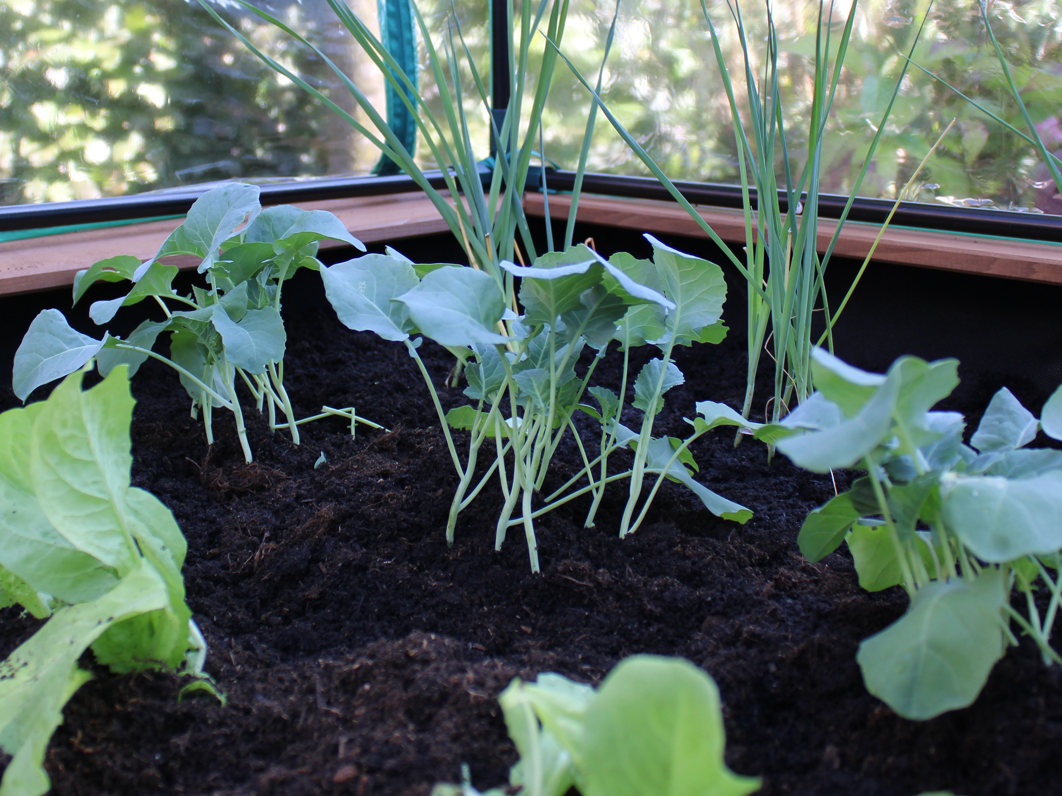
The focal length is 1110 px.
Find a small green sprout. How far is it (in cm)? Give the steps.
Location: (206, 314)
Edges: (13, 388), (357, 240)
Apparent size = sqrt((357 - 13)**2 + (388 - 240)**2) = 374 px
Real size ~ 16.8 cm
Distance from the camera = focal length * real size / apparent size = 1110 * 16.8 / 374 = 49.9 cm
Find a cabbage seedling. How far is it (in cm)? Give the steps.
Location: (549, 366)
Edges: (327, 290), (754, 427)
Apparent size = sqrt((754 - 327)**2 + (427 - 290)**2) = 448 px
Real size ~ 17.4 cm
Distance from the camera = focal length * real size / apparent size = 1110 * 17.4 / 448 = 43.1 cm
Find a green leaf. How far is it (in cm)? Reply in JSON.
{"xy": [46, 683], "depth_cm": 31.8}
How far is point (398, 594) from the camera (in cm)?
41.6
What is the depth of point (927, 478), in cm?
32.0
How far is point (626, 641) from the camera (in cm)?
38.8
